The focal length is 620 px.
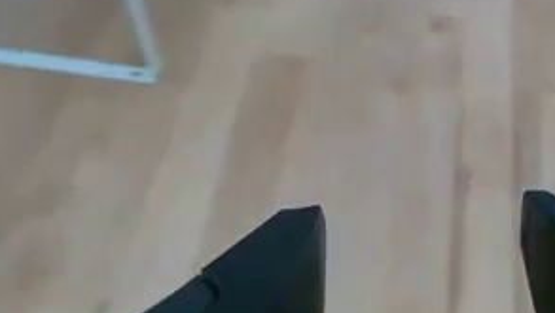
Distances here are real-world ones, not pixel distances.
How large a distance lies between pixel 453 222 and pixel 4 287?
324 mm

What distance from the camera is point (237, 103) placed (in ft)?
1.737

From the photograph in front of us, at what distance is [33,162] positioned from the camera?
0.506 meters

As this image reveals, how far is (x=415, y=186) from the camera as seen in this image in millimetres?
484

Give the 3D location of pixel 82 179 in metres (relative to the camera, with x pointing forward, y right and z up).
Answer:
(0.498, -0.147, -0.016)

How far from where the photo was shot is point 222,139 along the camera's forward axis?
51.2 centimetres

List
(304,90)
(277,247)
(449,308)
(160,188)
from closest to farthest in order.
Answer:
(277,247) < (449,308) < (160,188) < (304,90)

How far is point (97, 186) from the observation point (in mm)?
494

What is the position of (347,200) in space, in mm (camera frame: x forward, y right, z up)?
(480, 56, -33)

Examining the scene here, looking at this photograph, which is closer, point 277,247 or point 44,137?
point 277,247

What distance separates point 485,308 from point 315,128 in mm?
195

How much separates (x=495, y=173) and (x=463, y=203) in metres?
0.041

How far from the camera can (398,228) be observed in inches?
18.41

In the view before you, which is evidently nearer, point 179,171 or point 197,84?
point 179,171

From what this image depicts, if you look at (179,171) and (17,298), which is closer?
(17,298)

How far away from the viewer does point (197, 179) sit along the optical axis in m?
0.495

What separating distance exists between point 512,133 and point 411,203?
11.4 centimetres

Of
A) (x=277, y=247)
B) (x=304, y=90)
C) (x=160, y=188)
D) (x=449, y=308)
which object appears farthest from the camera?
(x=304, y=90)

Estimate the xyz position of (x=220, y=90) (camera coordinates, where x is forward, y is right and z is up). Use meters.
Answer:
(0.537, -0.047, 0.058)

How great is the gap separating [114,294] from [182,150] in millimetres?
121

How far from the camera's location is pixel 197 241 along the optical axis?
0.468 metres

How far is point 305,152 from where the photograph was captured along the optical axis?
50.4 cm

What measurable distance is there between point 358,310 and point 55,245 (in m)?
0.222
